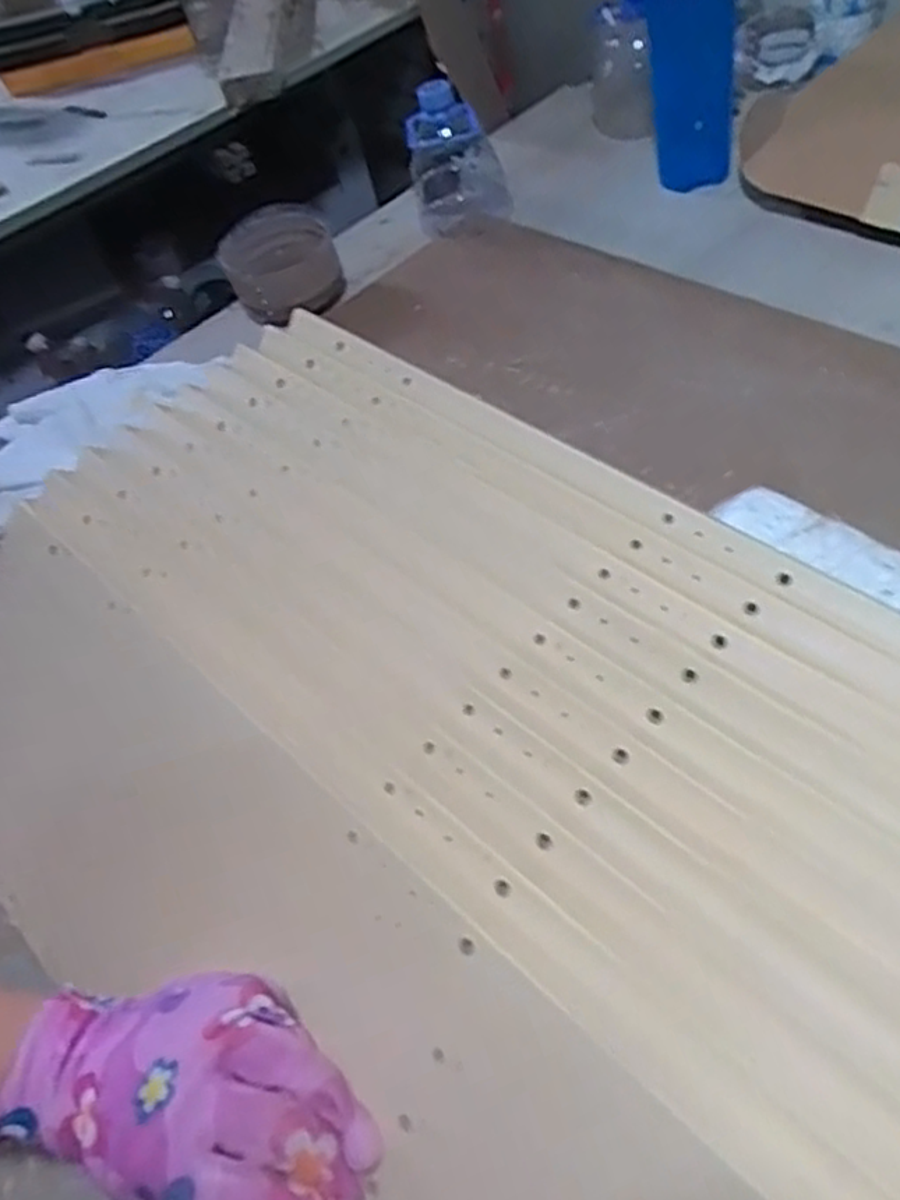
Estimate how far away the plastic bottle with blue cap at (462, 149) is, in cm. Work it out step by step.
Opposite edges: (438, 78), (476, 228)
Real size ≈ 14.8 cm
Size in the image = √((476 - 438)² + (228 - 78)²) = 155 px
Focal length ≈ 880 px
Distance = focal length · real size / size in the image = 880 · 14.8 / 155 = 84.0 cm
